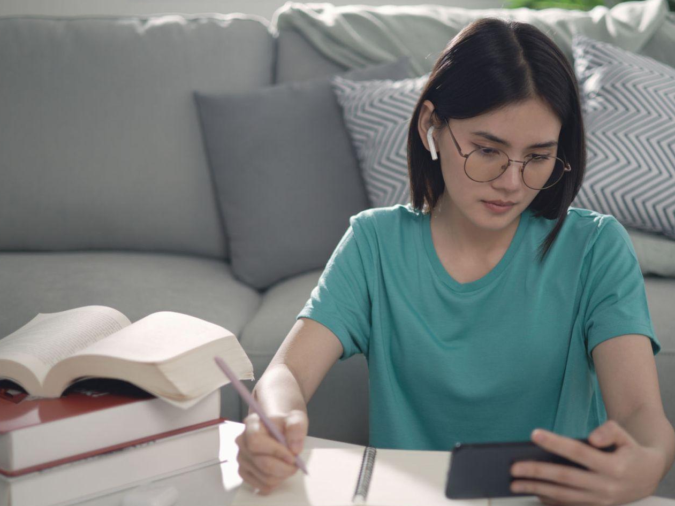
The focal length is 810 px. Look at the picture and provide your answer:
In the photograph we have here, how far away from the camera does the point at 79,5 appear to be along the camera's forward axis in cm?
296

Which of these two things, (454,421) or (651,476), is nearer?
(651,476)

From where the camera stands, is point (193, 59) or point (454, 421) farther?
point (193, 59)

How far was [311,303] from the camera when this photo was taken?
1.06 meters

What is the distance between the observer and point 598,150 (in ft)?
5.58

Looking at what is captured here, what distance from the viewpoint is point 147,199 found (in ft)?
6.33

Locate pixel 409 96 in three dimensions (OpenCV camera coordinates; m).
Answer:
(0.16, -0.35, 1.80)

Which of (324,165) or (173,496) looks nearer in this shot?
(173,496)

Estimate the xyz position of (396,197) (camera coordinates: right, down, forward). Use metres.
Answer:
(0.13, -0.12, 1.70)

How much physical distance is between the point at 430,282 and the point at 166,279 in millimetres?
767

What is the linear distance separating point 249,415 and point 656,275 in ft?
3.66

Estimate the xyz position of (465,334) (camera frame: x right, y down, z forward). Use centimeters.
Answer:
(17, 11, 106)

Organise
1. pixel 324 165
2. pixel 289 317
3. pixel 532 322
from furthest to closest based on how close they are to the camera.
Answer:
pixel 324 165, pixel 289 317, pixel 532 322

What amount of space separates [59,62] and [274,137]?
594 mm

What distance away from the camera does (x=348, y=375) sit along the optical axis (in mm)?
1366

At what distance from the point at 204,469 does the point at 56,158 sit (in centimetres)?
134

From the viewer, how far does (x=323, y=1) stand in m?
2.97

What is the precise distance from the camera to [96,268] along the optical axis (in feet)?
5.68

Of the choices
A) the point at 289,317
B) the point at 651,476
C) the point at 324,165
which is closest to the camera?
the point at 651,476

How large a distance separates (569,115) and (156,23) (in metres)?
1.35

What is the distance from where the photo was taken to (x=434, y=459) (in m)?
0.75

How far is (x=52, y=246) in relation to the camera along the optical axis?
195 cm

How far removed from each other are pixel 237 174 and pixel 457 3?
1491mm
